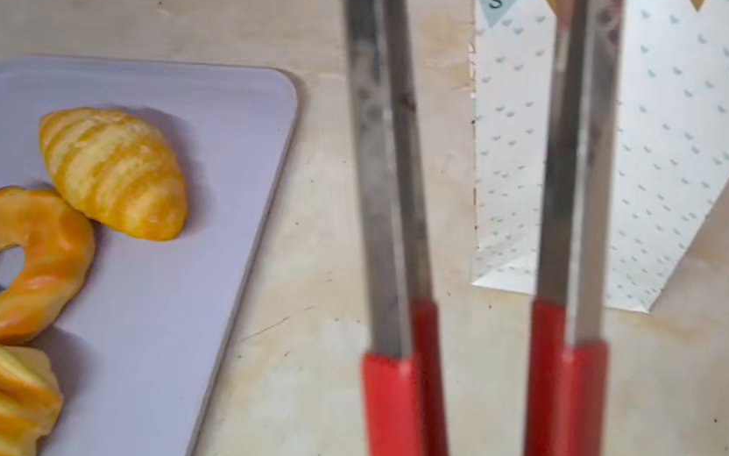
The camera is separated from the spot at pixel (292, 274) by 397 mm.
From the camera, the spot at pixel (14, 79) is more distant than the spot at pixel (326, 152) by 99 mm.
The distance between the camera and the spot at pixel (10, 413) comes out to 361 mm.
